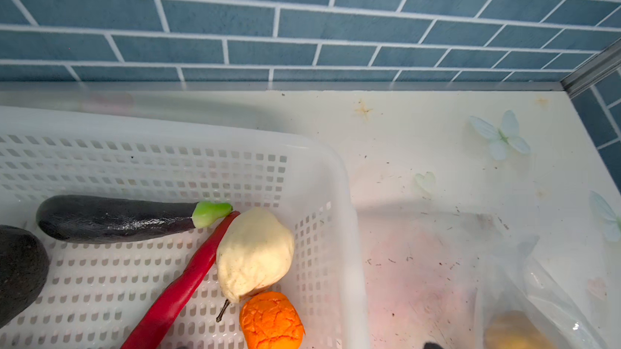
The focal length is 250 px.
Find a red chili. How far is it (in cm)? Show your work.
Location: (150, 331)
Endpoints: (149, 309), (170, 326)
Apparent size = √((170 − 149)² + (326 − 309)²) = 27 px
Physical size ≈ 2.4 cm
Depth = focal length × physical size ÷ apparent size = 250 × 2.4 ÷ 27 = 22.2 cm
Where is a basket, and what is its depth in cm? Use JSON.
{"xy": [32, 155], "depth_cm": 19.6}
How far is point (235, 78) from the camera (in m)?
0.363
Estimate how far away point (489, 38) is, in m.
0.389
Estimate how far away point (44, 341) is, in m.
0.223
